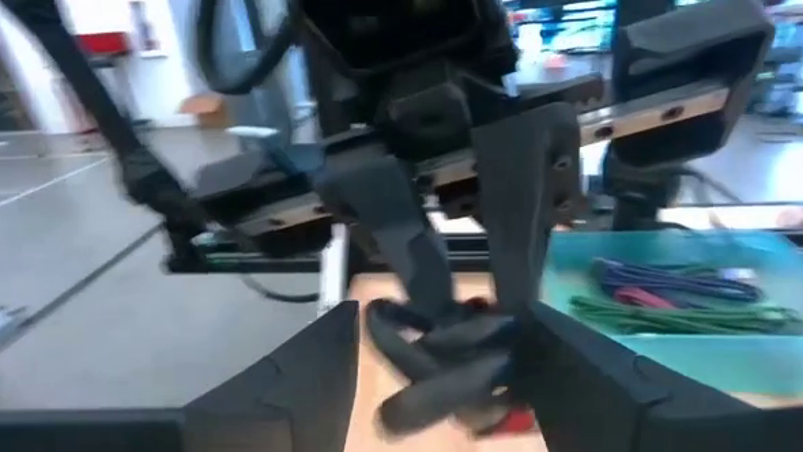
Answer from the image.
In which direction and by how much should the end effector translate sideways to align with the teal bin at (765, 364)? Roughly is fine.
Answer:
Maybe 28 cm to the right.
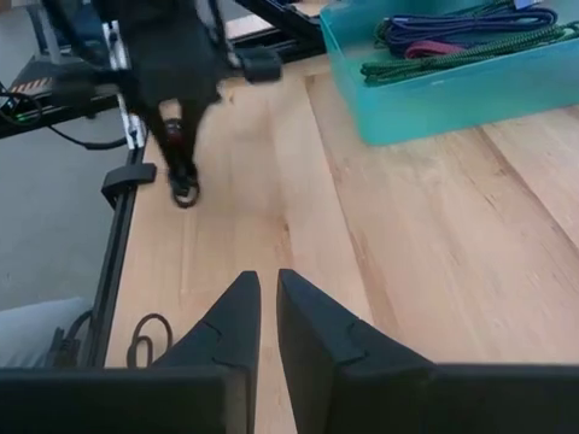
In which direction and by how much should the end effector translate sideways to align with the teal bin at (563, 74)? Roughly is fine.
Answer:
Maybe 26 cm to the right.
